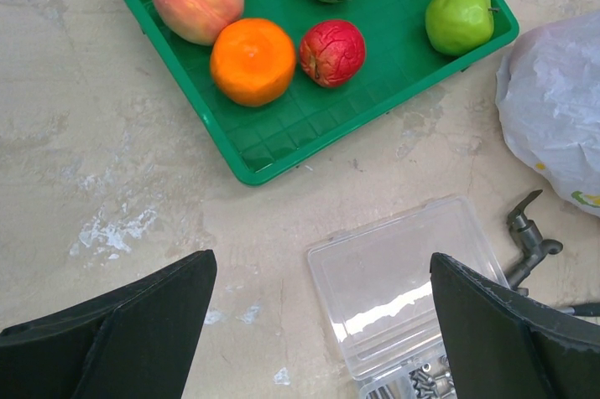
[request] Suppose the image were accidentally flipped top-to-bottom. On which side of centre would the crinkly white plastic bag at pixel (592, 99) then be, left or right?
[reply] right
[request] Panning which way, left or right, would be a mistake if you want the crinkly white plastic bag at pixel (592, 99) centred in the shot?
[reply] left
